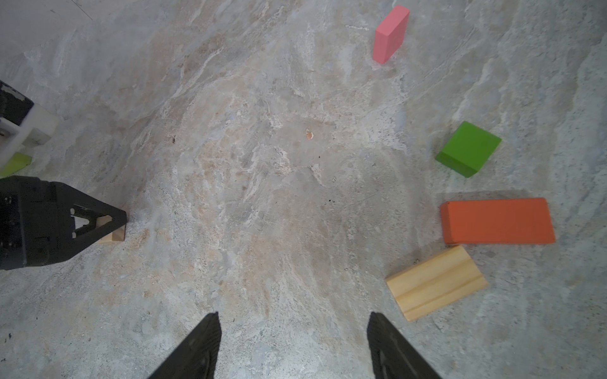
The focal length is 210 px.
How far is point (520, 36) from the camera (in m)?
0.189
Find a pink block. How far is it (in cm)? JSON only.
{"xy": [390, 29], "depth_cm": 19.1}
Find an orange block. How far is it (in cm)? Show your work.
Pixel: (511, 220)
Edges: (496, 200), (498, 243)
Apparent size = sqrt((498 - 496)^2 + (243 - 200)^2) = 43 px
Actual size ≈ 2.9 cm
Depth = focal length * actual size / apparent size = 210 * 2.9 / 43 = 14.2 cm
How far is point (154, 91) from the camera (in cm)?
30.5
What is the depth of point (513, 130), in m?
0.176
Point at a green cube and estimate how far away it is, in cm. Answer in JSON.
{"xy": [471, 146], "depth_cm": 16.9}
